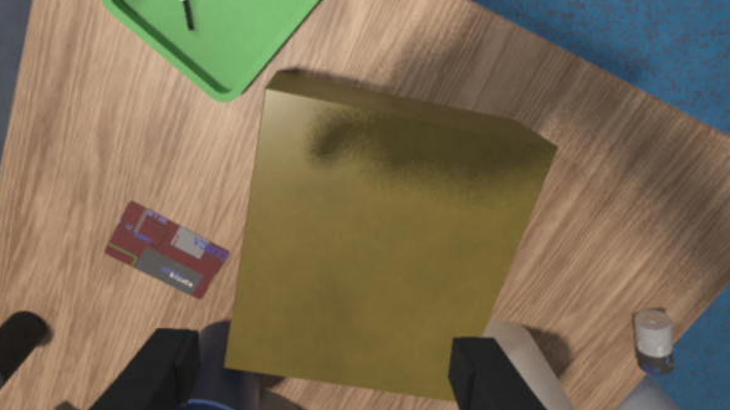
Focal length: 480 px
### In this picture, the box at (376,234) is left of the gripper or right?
right

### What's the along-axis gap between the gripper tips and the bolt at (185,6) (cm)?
about 22.0 centimeters

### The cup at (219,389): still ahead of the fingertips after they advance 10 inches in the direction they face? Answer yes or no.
no

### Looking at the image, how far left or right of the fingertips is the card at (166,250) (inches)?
5.2 inches to the left

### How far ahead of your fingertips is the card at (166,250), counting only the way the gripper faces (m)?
about 0.241 meters

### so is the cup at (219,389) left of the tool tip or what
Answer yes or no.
yes

